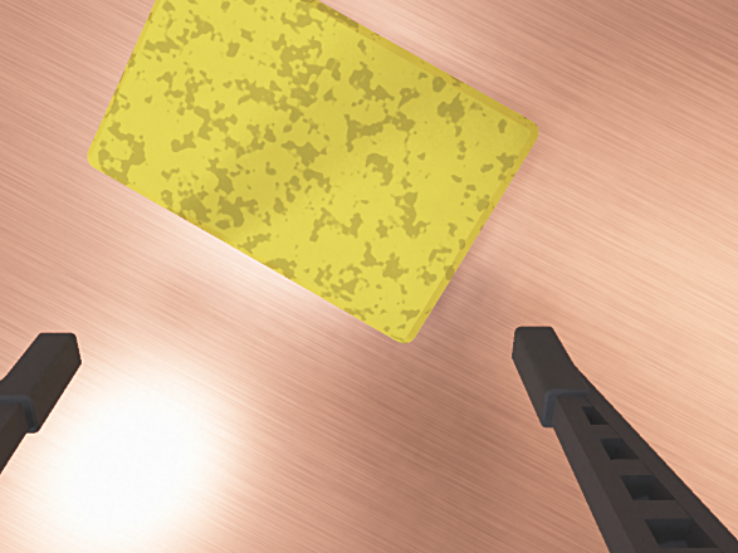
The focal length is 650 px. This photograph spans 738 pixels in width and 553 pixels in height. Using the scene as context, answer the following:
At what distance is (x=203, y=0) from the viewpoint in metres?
0.14

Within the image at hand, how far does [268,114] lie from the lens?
0.464 ft

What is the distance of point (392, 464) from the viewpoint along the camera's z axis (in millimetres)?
190

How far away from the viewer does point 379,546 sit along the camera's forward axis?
0.20 meters

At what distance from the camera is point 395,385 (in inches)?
7.31

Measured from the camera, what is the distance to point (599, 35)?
16.4cm

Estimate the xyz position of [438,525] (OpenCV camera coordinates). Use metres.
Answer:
(0.020, 0.073, 0.193)

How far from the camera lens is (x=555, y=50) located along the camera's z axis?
0.544 feet

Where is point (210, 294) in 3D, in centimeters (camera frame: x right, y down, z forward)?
(-4.6, 0.5, 18.4)

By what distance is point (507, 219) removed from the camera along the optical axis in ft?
0.57

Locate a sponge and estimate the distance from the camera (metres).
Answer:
[308, 143], 0.142 metres

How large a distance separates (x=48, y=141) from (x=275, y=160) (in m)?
0.08

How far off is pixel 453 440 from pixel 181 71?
0.401 feet

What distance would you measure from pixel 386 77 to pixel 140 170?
5.9 centimetres

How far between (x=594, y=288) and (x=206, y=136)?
4.23 inches
